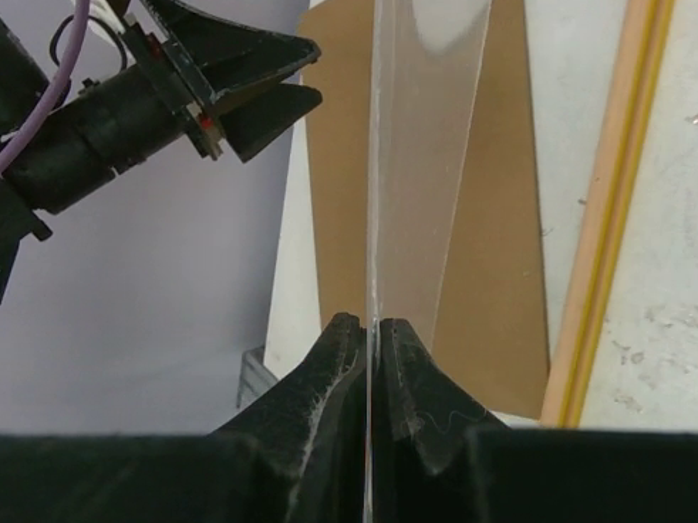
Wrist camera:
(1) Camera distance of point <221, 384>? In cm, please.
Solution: I'd estimate 86.2 cm.
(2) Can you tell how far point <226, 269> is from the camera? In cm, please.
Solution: Point <226, 269> sits about 79.6 cm away.
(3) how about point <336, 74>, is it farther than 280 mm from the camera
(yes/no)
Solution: Yes
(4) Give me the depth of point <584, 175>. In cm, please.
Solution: Somewhere near 43.0 cm.
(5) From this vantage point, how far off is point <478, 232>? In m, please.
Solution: 0.513 m.
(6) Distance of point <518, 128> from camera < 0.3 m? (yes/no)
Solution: No
